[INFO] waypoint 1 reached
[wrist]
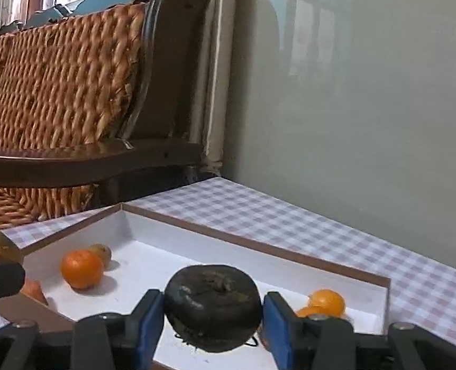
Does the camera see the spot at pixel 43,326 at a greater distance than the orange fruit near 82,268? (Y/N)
N

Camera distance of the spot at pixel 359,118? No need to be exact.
Roughly 61 centimeters

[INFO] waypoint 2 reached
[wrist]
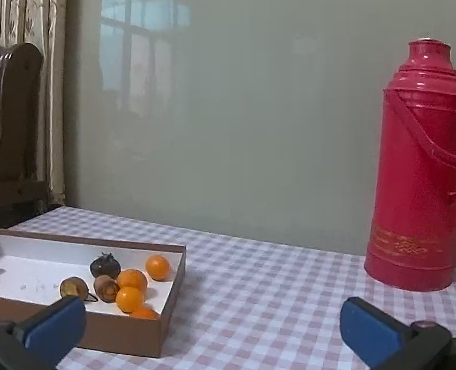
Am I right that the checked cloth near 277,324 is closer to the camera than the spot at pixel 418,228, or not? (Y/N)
Y

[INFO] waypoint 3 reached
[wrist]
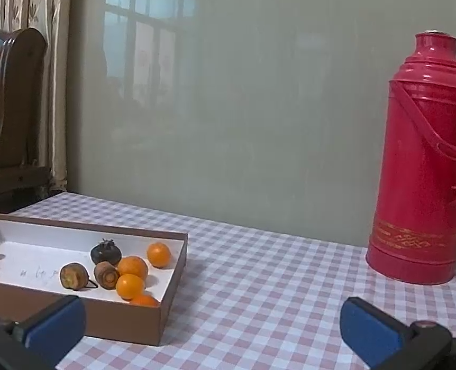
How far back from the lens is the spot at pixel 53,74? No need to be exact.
Roughly 84 centimeters

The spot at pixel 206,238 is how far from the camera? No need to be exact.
Roughly 66 centimeters

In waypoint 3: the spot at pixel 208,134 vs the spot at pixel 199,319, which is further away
The spot at pixel 208,134

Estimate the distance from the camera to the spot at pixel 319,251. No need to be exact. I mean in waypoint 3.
Roughly 63 centimeters

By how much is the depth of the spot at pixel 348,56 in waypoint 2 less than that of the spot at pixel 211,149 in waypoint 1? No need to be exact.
14 centimeters

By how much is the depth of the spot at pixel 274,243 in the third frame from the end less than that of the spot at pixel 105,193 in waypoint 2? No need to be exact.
37 centimeters

